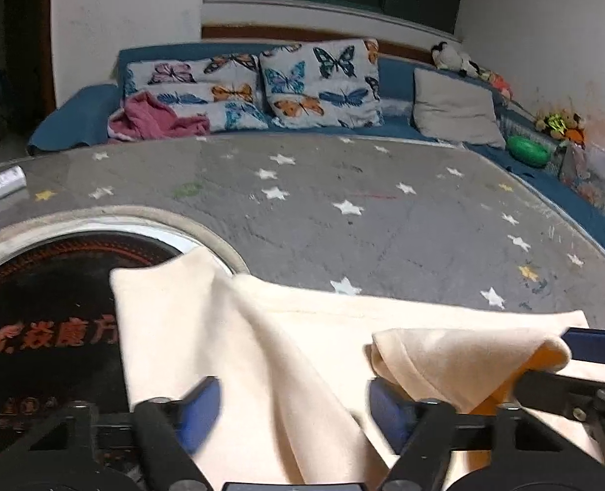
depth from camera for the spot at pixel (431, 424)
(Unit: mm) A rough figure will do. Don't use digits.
seventy-nine millimetres
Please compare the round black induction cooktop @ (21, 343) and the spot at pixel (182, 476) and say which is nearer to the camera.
the spot at pixel (182, 476)
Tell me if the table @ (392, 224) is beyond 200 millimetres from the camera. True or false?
true
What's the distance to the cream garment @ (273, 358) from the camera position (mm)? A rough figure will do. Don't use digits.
one hundred seventy-five millimetres
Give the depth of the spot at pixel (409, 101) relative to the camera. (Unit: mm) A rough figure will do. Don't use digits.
one thousand nine hundred thirty millimetres
